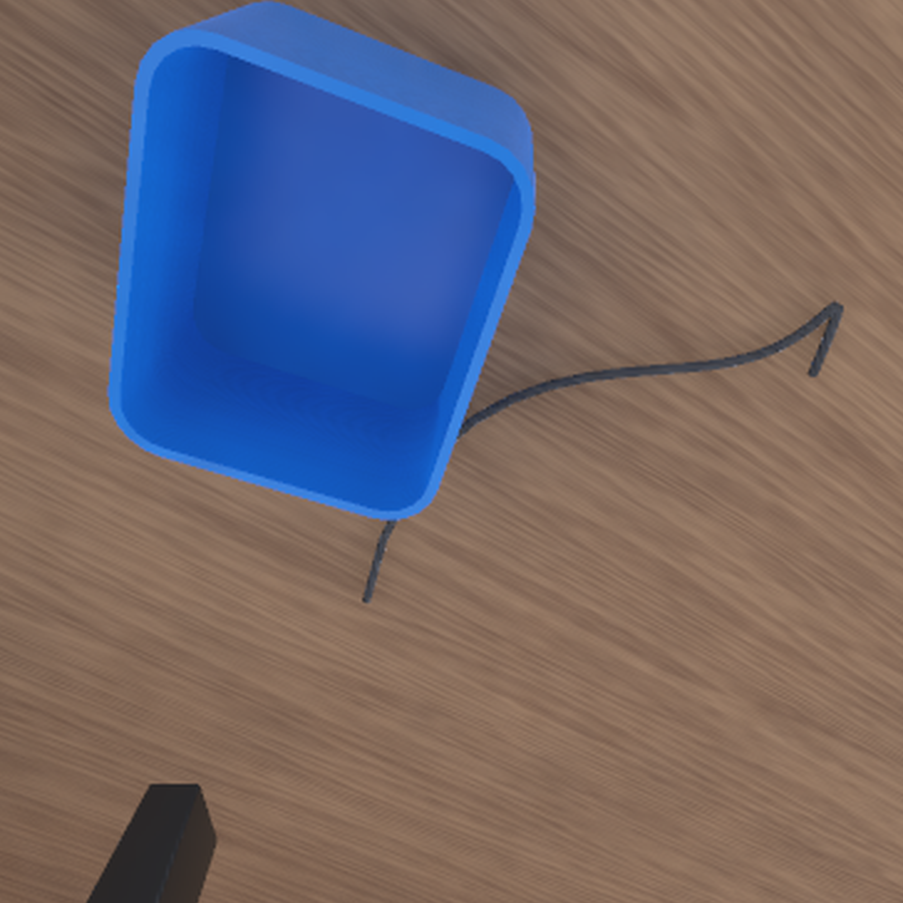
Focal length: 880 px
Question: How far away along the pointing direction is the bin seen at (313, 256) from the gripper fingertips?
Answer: Approx. 9.8 in.

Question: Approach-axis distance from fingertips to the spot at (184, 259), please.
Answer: Approx. 9.0 in.

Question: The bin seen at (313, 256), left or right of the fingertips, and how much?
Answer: 3.2 in left.

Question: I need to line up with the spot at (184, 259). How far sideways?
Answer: 4.8 in left.

